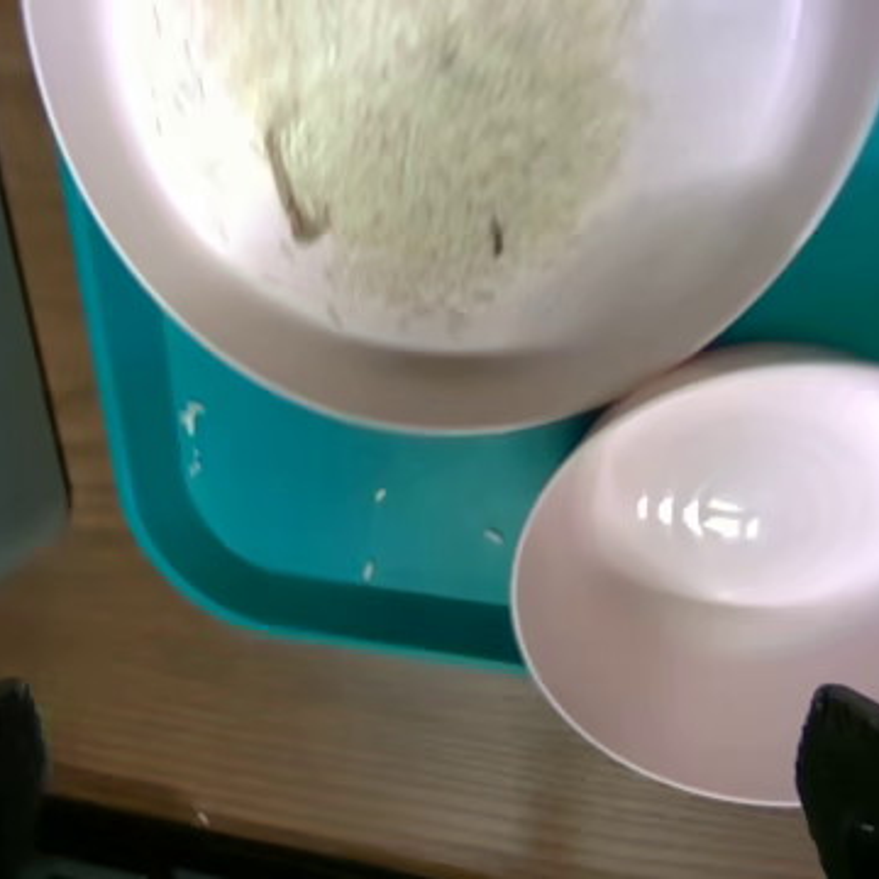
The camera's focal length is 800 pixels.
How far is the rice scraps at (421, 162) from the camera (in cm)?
19.6
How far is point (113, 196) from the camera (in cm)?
20.1
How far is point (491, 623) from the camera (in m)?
0.248
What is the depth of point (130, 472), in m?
0.243
